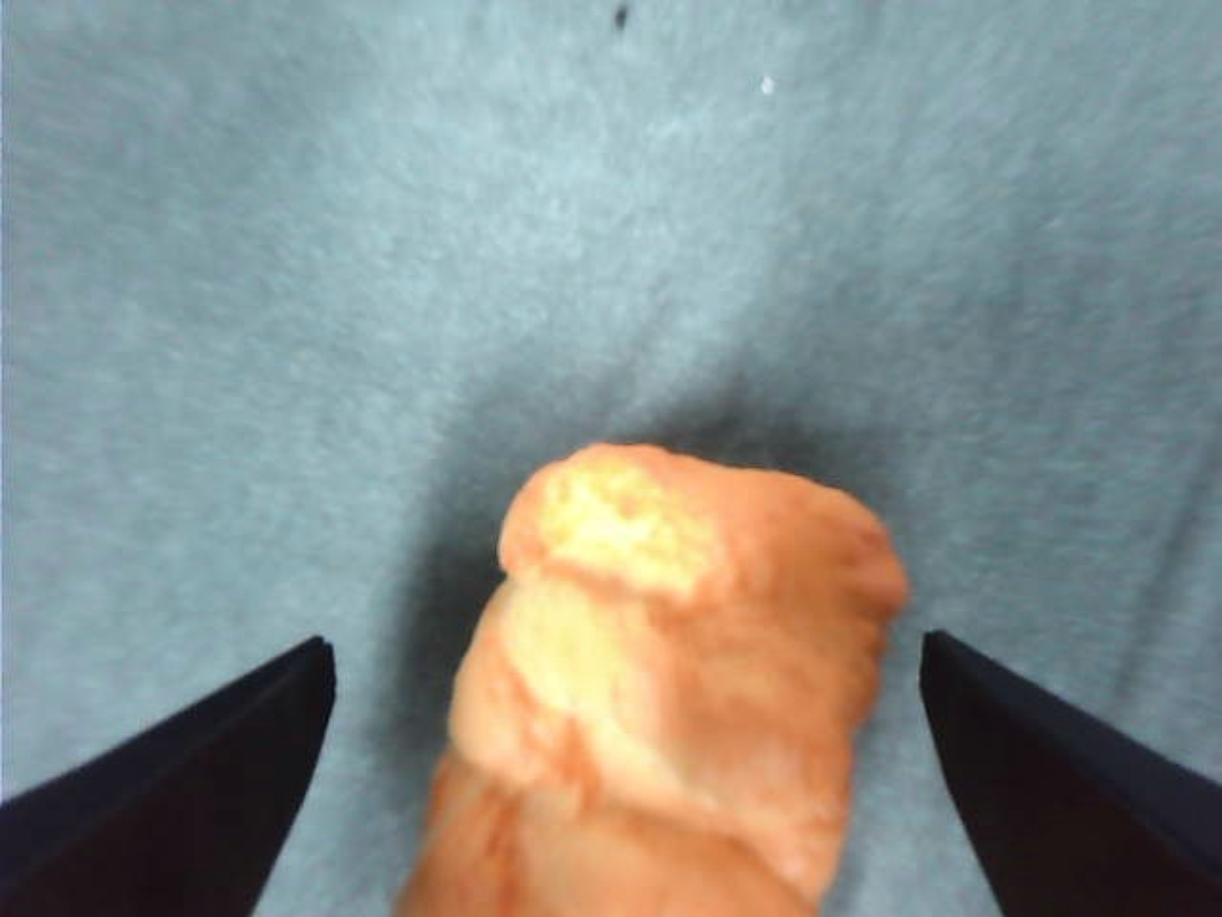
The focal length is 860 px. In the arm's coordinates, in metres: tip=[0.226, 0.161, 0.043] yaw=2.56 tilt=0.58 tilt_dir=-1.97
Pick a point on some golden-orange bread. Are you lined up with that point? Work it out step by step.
Golden-orange bread: at (669, 679)
Going straight down, the gripper lands at: (633, 662)
Gap right in the picture ≈ 0.007 m
Gap up in the picture ≈ -0.001 m
Picture right, in the arm's axes = (cos(yaw), sin(yaw)) = (cos(2.56), sin(2.56)) = (-0.836, 0.549)
Picture up, in the arm's axes = (-sin(yaw), cos(yaw)) = (-0.549, -0.836)
Move = gap right * picture right + gap up * picture up = 0.007 * (-0.836, 0.549) + (-0.001) * (-0.549, -0.836) = (-0.005, 0.005) m
New position = tip + move = (0.226, 0.161) + (-0.005, 0.005) = (0.221, 0.166) m
Distance to move = sqrt((-0.005)^2 + 0.005^2) = 0.007 m
Lined up (within 0.02 m)? 0.007 < 0.02, so yes
